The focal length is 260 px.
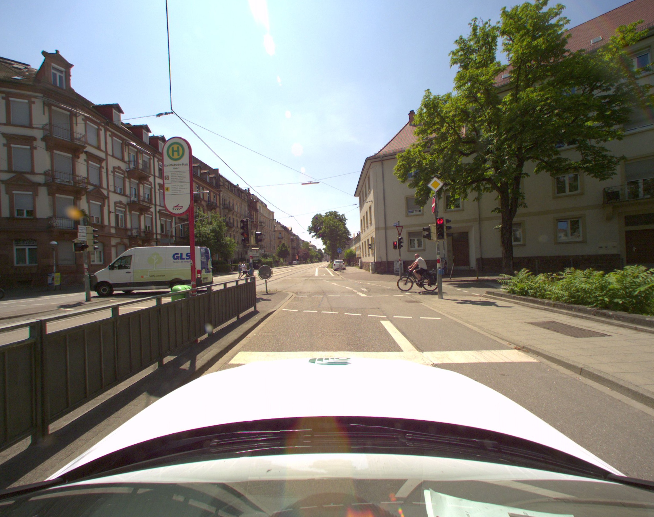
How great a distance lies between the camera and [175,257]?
1370cm

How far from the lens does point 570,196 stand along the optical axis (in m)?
16.8

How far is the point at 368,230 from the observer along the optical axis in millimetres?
27737

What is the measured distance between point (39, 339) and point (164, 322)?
4557 millimetres

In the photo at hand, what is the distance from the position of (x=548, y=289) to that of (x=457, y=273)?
1232 centimetres

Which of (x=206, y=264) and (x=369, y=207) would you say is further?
(x=369, y=207)

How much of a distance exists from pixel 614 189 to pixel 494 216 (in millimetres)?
6116

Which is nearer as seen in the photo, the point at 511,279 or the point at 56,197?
the point at 511,279

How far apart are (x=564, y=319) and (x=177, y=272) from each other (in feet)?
50.5

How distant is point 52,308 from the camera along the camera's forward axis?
31.6 ft

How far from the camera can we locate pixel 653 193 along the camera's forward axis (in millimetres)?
14092

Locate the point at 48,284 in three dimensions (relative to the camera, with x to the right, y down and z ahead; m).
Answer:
(-22.41, 2.09, 20.61)

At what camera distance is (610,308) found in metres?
5.65

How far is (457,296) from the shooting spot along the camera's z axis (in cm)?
1012

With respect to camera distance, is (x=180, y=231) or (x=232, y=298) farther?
(x=180, y=231)

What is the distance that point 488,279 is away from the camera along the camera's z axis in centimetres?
1491

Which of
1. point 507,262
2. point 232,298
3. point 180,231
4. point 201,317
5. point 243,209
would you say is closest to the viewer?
point 201,317

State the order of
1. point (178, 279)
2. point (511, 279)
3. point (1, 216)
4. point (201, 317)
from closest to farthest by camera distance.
point (201, 317) < point (511, 279) < point (178, 279) < point (1, 216)

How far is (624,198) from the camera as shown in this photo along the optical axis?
50.1 ft

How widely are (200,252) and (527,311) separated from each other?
14114mm

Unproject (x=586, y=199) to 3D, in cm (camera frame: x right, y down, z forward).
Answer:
(1640, -365, 1636)

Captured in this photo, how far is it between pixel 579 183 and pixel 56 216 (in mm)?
39083

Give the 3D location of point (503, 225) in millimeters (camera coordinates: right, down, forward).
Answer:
(10939, -1994, 15968)
